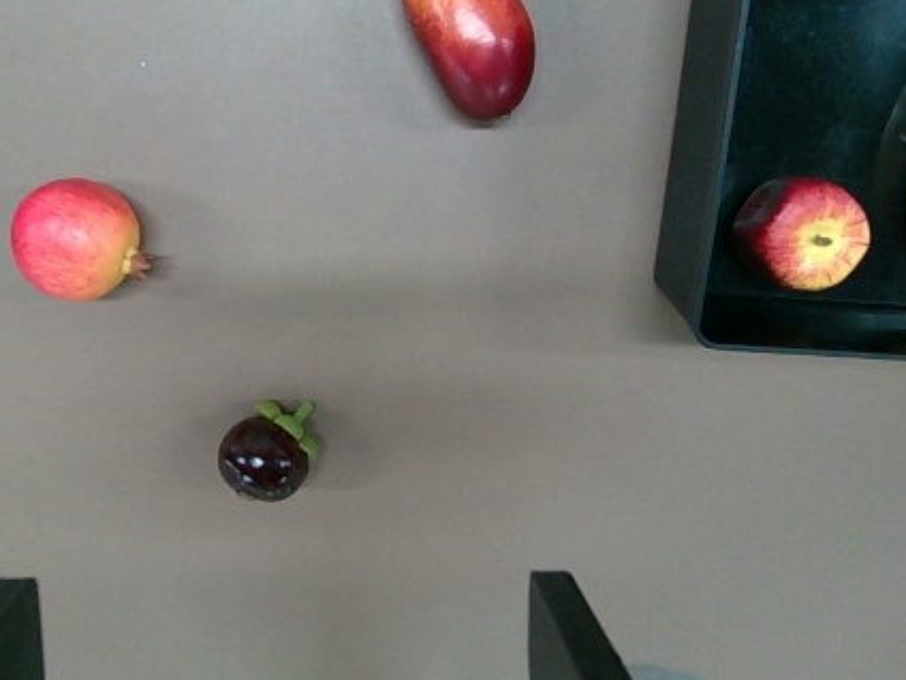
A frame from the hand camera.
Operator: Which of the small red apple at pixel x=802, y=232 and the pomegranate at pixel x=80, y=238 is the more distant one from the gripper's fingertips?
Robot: The small red apple
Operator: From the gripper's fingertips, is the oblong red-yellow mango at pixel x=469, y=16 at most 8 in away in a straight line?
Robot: No
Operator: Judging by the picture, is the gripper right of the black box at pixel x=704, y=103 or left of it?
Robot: Left
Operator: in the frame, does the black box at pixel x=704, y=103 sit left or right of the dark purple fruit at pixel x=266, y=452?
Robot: Right
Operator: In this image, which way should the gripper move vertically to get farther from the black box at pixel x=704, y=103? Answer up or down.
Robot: Down
